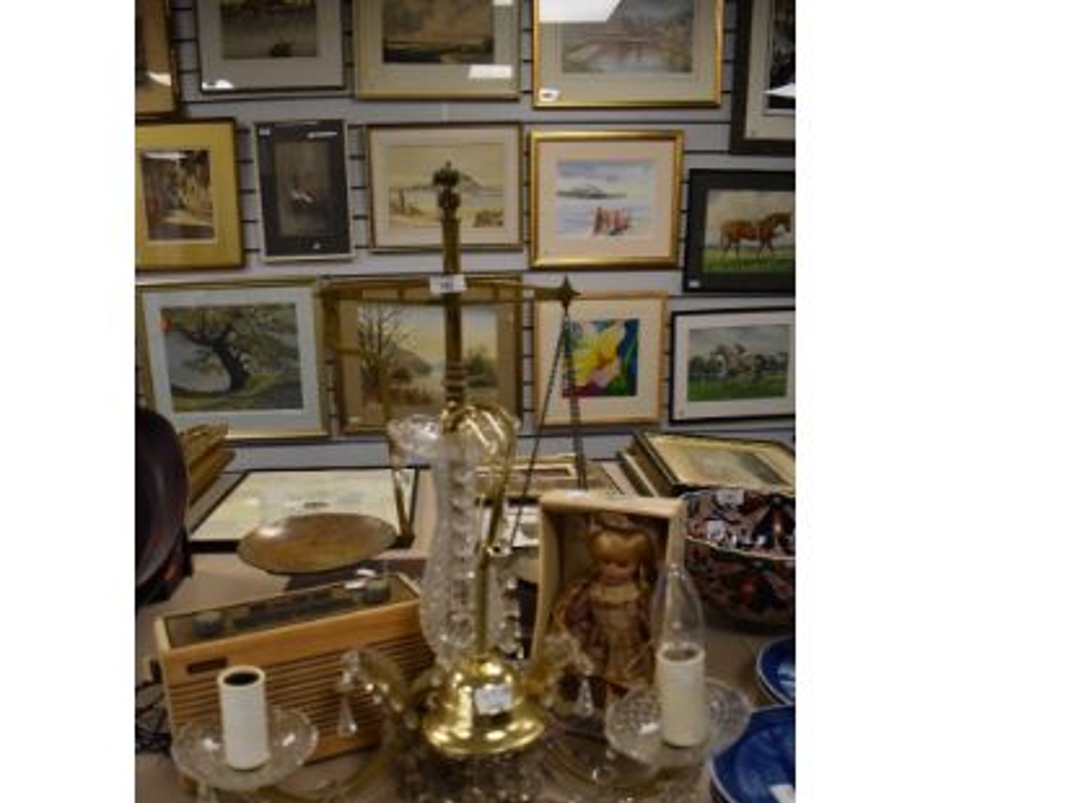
Q1. how long is the thing, the wooden radio
A1. 24.9 cm

Q2. Planning a pinch grasp on the small figurine: how wide is it?
A2. 8.9 cm

Q3. Report the longest visible dimension of the brass tray located at (314, 542).
A3. 21.9 cm

Q4. Order the small figurine and the brass tray located at (314, 542) by distance to the camera: which is closest?
A4. the small figurine

Q5. Which is the closer of the two, the patterned bowl located at (742, 553) or the wooden radio?
A5. the wooden radio

Q6. Before I go further, how long is the small figurine?
A6. 16.2 cm

